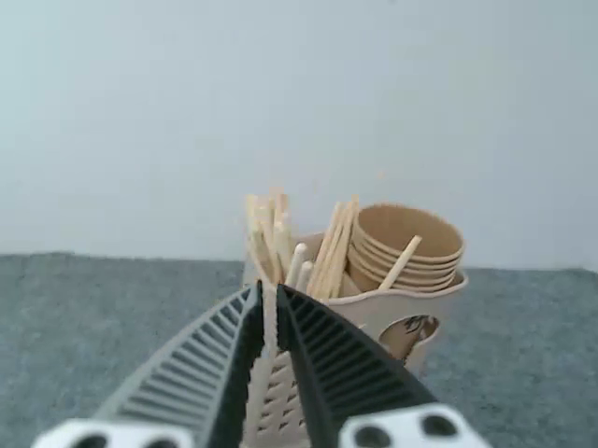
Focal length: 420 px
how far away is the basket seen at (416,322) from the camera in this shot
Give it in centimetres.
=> 29 cm
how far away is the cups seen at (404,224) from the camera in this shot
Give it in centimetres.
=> 32 cm
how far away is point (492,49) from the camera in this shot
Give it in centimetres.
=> 48 cm
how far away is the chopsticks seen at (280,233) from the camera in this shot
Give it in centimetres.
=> 26 cm
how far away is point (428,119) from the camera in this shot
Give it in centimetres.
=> 51 cm
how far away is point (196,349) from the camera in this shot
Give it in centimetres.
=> 10 cm
